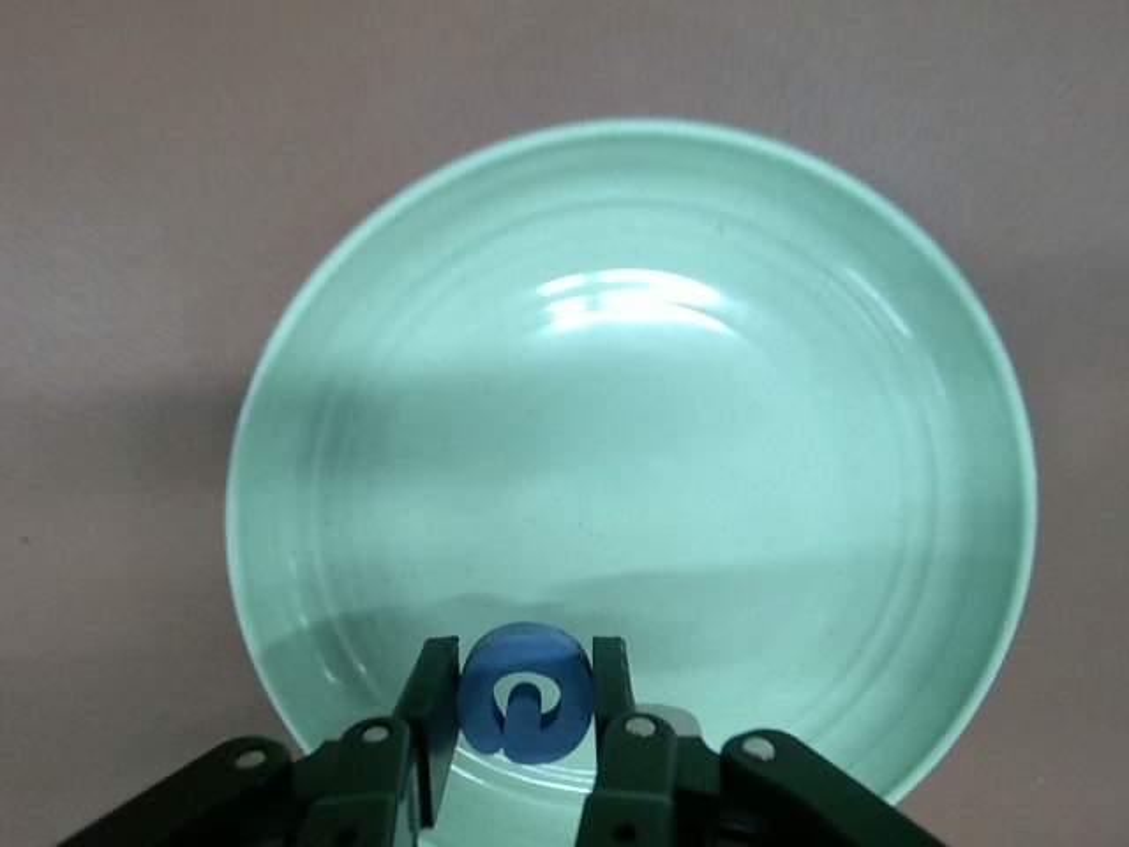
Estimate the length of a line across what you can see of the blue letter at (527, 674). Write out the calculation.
Actual size ≈ 3.0 cm
Endpoints: (527, 623), (527, 764)
Size in the image = 764 - 623 = 141 px
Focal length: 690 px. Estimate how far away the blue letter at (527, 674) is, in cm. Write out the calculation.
Depth = focal length × actual size / size in the image = 690 × 3.0 / 141 = 14.7 cm
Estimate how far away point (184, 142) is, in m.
0.174
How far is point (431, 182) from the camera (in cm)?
15.1
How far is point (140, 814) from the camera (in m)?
0.096
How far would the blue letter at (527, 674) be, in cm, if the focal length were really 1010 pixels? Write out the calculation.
Depth = focal length × actual size / size in the image = 1010 × 3.0 / 141 = 21.5 cm
